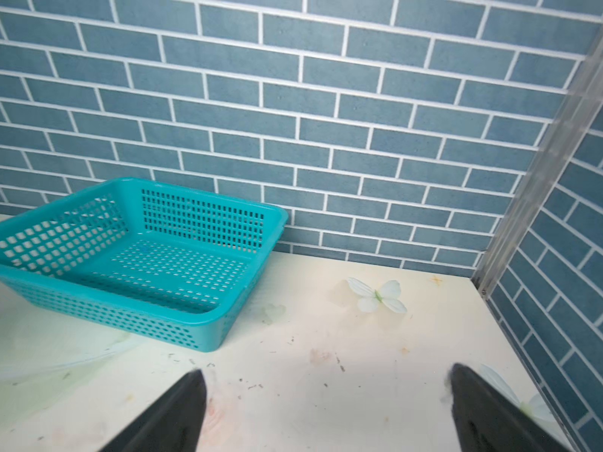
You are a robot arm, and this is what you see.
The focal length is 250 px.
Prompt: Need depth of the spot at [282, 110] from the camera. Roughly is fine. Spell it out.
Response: forty-three centimetres

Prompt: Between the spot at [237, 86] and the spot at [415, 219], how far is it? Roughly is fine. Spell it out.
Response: thirty-nine centimetres

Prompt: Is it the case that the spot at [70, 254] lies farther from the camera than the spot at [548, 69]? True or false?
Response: true

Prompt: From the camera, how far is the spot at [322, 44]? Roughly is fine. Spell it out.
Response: thirty-eight centimetres

